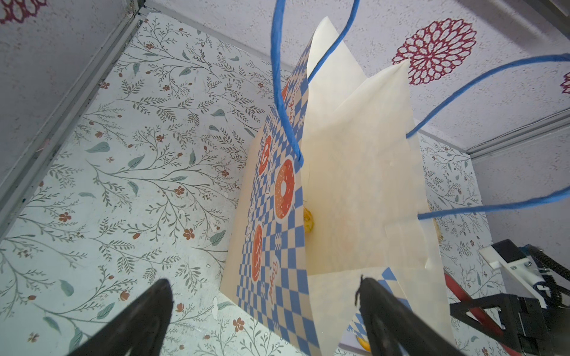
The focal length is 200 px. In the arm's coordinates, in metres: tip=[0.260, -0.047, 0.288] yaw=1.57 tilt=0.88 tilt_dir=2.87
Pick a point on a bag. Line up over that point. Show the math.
Bag: pixel (291, 273)
Where the gripper would land: (215, 269)
Error right in the image ~ 0.025 m
Error up in the image ~ 0.005 m, ignoring height (the point only appears below the landing spot because of the viewpoint)
Image right, in the arm's axes = (cos(yaw), sin(yaw)) = (cos(1.57), sin(1.57)) = (0.001, 1.000)
Image up, in the arm's axes = (-sin(yaw), cos(yaw)) = (-1.000, 0.001)
Move = error right * image right + error up * image up = 0.025 * (0.001, 1.000) + 0.005 * (-1.000, 0.001) = (-0.005, 0.025) m
New position = tip + move = (0.260, -0.047) + (-0.005, 0.025) = (0.255, -0.022) m
Distance to move = sqrt((-0.005)**2 + 0.025**2) = 0.025 m
Already lined up (within 0.02 m)? 0.025 >= 0.02, so no
